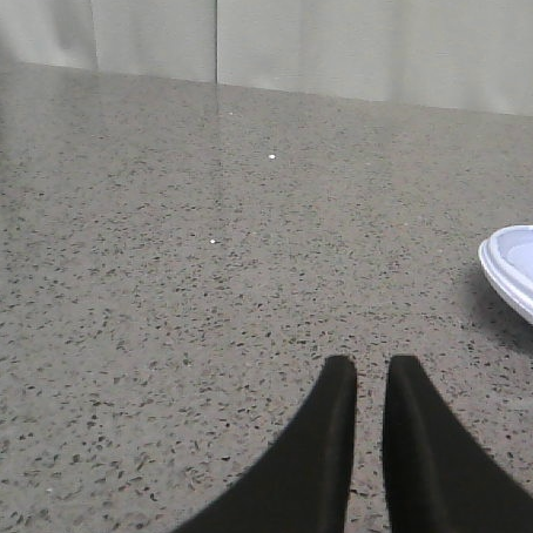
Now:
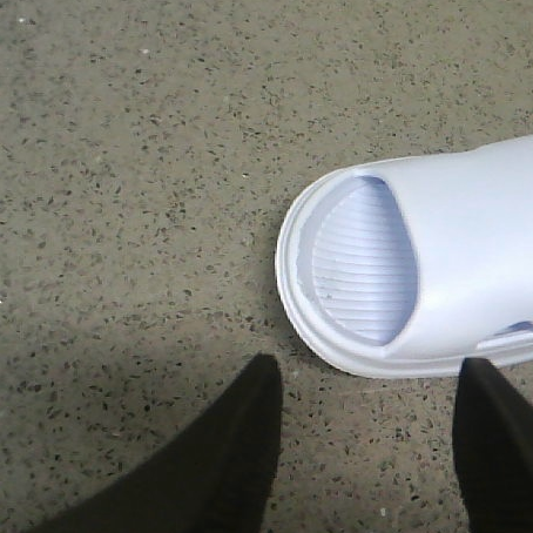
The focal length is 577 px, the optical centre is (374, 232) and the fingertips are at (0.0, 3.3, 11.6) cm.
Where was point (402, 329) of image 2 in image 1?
out of view
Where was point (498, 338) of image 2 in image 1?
out of view
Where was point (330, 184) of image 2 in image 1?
[515, 228]
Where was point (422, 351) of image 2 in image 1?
out of view
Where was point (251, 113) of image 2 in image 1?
[439, 223]
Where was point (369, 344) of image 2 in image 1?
out of view
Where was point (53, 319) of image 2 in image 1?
[312, 309]
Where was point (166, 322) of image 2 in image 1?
[394, 317]
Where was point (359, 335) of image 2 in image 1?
out of view
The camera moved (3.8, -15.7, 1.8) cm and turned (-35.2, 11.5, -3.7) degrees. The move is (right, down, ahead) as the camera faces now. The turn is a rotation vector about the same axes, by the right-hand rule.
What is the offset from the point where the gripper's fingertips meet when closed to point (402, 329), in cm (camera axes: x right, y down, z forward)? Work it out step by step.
In image 1: out of view, so can't triangulate
Depth by eye ≈ 21.5 cm
Right of the camera = (x − centre x) × depth ÷ focal length = (402 − 374) × 21.5 ÷ 577 = 1.0 cm
Down from the camera = (y − centre y) × depth ÷ focal length = (329 − 232) × 21.5 ÷ 577 = 3.6 cm
Offset = (right, down, depth) − fingertips = (1.0, 3.6, 21.5) − (0.0, 3.3, 11.6) = (1.0, 0.3, 9.9) cm
Between the fingers? no
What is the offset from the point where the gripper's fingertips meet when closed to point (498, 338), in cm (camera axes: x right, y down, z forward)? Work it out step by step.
In image 1: out of view, so can't triangulate
Depth by eye ≈ 22.9 cm
Right of the camera = (x − centre x) × depth ÷ focal length = (498 − 374) × 22.9 ÷ 577 = 4.9 cm
Down from the camera = (y − centre y) × depth ÷ focal length = (338 − 232) × 22.9 ÷ 577 = 4.2 cm
Offset = (right, down, depth) − fingertips = (4.9, 4.2, 22.9) − (0.0, 3.3, 11.6) = (4.9, 0.9, 11.3) cm
Between the fingers? no
